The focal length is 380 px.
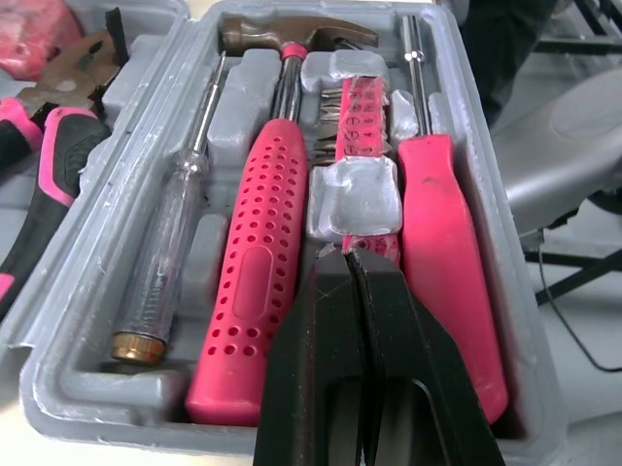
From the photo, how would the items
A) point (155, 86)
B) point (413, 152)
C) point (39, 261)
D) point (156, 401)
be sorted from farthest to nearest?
point (155, 86)
point (413, 152)
point (39, 261)
point (156, 401)

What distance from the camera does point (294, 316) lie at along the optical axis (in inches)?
2.83

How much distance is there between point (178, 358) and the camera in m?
0.10

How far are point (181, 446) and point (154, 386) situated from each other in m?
0.01

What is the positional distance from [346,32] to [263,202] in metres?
0.11

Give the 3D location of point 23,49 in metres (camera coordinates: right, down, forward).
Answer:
(-0.118, -0.074, 0.155)

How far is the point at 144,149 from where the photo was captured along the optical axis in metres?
0.12

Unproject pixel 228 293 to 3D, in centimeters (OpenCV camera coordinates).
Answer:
(-2.1, 1.5, 9.5)

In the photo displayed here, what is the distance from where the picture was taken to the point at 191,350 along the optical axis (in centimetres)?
9.9

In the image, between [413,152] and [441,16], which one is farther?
[441,16]

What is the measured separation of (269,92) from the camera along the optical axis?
148mm

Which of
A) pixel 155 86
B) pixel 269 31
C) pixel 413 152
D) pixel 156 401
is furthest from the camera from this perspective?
pixel 269 31

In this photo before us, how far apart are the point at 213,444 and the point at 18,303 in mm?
60

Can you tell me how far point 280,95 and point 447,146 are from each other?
0.07 meters

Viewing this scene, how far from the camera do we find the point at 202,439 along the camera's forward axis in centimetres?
7.5

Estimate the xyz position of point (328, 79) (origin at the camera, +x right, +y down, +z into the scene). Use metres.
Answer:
(0.007, -0.060, 0.151)

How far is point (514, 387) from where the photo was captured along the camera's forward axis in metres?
0.08

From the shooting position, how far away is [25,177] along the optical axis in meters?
0.13

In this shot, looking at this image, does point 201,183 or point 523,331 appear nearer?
point 523,331

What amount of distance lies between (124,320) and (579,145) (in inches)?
12.85

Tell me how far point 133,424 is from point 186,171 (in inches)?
2.98

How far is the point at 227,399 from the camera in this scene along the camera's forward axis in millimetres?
80

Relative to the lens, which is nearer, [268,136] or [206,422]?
[206,422]
